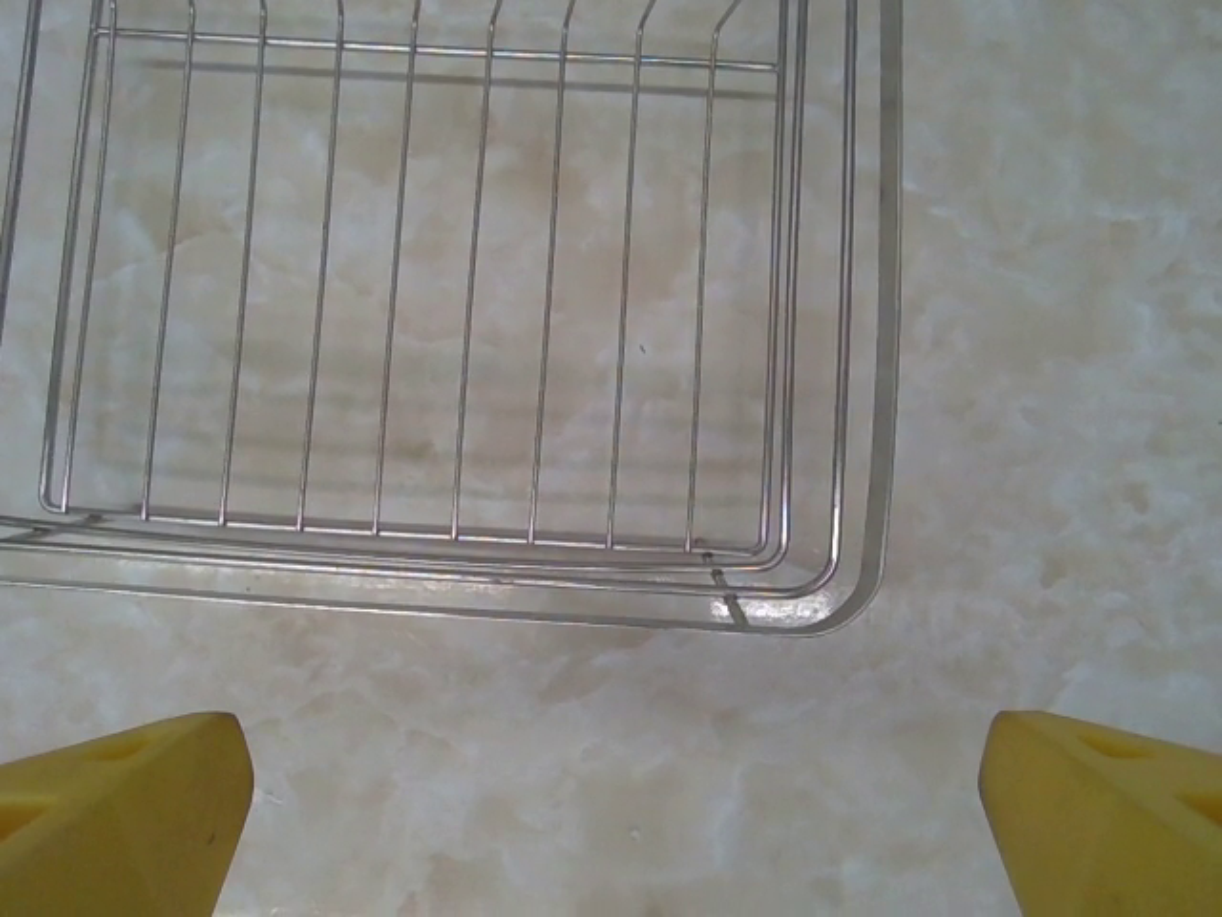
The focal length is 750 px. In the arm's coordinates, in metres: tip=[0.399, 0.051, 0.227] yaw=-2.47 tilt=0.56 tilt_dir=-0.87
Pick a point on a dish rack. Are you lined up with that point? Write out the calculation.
Dish rack: at (413, 306)
Where the gripper would land: (620, 612)
Offset right in the picture ≈ -0.087 m
Offset up in the picture ≈ 0.129 m
Picture right, in the arm's axes = (cos(yaw), sin(yaw)) = (cos(-2.47), sin(-2.47)) = (-0.783, -0.622)
Picture up, in the arm's axes = (-sin(yaw), cos(yaw)) = (0.622, -0.783)
Move = offset right × picture right + offset up × picture up = -0.087 × (-0.783, -0.622) + 0.129 × (0.622, -0.783) = (0.148, -0.047) m
Target = tip + move = (0.399, 0.051) + (0.148, -0.047) = (0.547, 0.004) m
Length of the move = √(0.148² + (-0.047)²) = 0.155 m
Lined up (within 0.02 m)? 0.155 ≥ 0.02, so no
